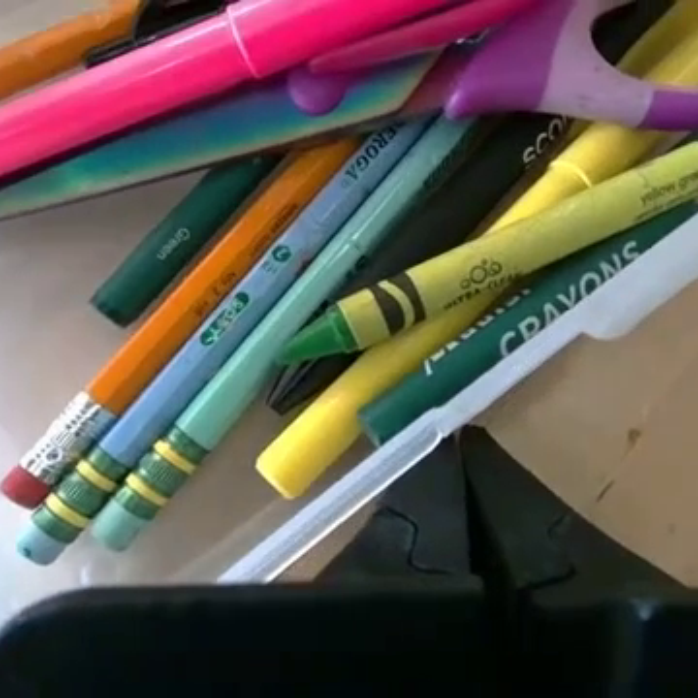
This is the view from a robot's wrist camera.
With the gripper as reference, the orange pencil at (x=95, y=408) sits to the left.
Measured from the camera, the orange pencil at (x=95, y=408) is 0.101m away.
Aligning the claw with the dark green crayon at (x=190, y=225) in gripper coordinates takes 0.048m left and 0.039m up.
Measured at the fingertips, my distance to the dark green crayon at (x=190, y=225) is 0.063m.
